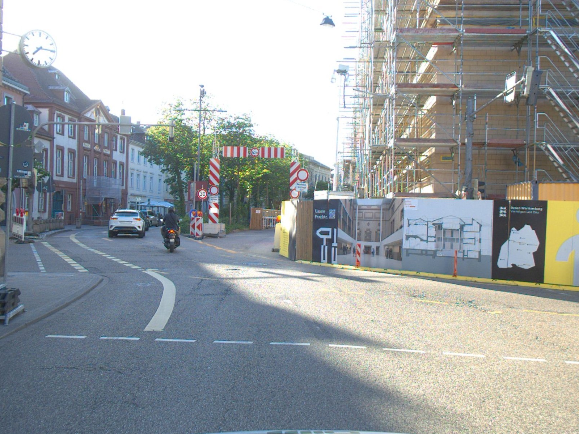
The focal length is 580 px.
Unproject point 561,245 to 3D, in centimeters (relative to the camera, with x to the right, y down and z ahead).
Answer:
(668, 68, 1445)

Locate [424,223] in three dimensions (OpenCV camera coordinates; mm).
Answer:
(3757, 175, 16317)

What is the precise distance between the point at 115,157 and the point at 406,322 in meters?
65.7

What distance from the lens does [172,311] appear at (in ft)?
30.0

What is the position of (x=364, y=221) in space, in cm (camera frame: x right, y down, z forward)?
(226, 14, 1768)

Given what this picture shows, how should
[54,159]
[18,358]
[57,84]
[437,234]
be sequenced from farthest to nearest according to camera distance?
[57,84], [54,159], [437,234], [18,358]

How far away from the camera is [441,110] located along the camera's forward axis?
24241 mm

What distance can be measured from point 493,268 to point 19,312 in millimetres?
11509

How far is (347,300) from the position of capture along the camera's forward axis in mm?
10768

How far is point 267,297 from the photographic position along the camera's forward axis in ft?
36.4

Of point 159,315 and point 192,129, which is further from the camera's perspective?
point 192,129

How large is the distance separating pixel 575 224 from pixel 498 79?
1143 cm

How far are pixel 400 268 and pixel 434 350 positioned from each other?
9594 mm

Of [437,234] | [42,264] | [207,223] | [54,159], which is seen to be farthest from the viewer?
[54,159]

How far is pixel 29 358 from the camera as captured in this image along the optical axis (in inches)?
242

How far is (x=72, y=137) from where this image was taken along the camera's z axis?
193 feet

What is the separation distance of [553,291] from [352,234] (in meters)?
6.34

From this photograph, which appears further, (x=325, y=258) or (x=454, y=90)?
(x=454, y=90)

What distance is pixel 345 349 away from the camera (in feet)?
21.8

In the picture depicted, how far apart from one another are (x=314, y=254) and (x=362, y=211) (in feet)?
8.31

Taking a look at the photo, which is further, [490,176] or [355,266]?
[490,176]

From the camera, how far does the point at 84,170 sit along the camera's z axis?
2430 inches

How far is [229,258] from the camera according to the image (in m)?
19.3
